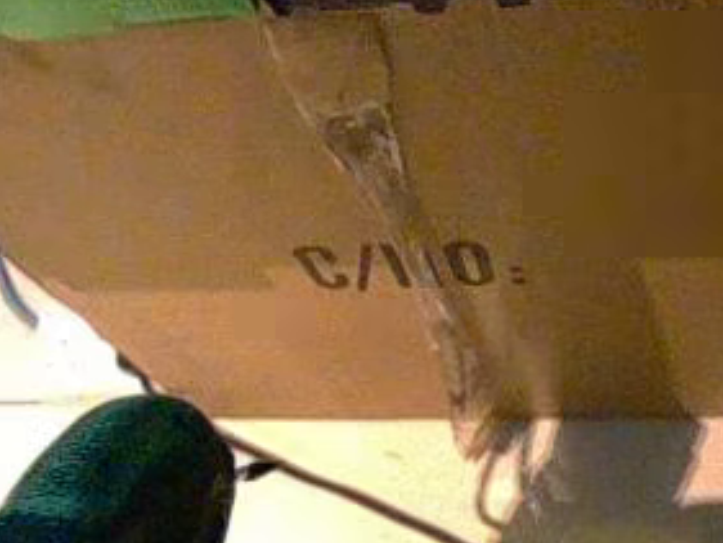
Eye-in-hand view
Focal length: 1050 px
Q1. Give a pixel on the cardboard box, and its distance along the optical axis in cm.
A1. x=505, y=199, 47.7cm

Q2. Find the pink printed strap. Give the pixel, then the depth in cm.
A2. pink printed strap not found

